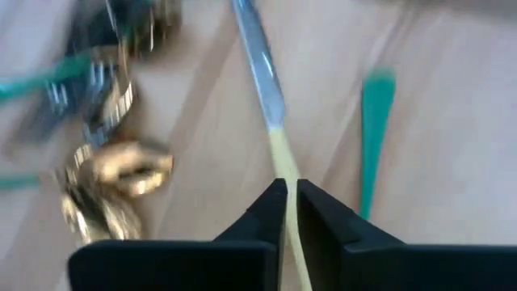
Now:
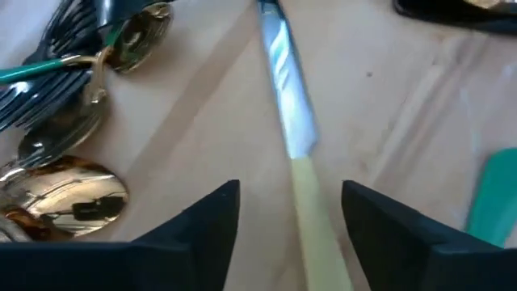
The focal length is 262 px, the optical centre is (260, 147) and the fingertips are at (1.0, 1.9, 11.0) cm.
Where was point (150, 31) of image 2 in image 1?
[156, 25]
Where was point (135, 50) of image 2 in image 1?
[148, 42]
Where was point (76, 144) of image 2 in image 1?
[124, 123]
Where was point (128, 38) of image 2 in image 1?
[141, 32]
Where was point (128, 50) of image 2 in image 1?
[143, 43]
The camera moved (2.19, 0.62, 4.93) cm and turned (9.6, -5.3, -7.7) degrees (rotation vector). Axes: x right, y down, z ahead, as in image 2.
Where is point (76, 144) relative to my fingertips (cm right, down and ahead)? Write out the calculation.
Match in image 1: (124, 123)
Lens distortion: small
With the camera's turn undone = (124, 123) rotated by (-9.6, 5.3, 7.7) degrees = (155, 151)
Shift in x = 155 - 76 = 79 px
Pixels from centre = 155 - 260 = -105 px
Depth = (focal length × move right - pixels from centre × move ahead) / shift = (262 × 2.19 - (-105) × 4.93) / 79 = (573.78 - (-517.65)) / 79 = 1091.43 / 79 = 13.8 cm
Right of the camera = (x - centre x) × depth / focal length = (76 - 260) × 13.8 / 262 = -9.7 cm
Down from the camera = (y - centre y) × depth / focal length = (144 - 147) × 13.8 / 262 = -0.2 cm
From the fingertips = (right, down, depth) - fingertips = (-9.7, -0.2, 13.8) - (1.0, 1.9, 11.0) = (-10.7, -2.1, 2.8) cm
Between the fingers? no
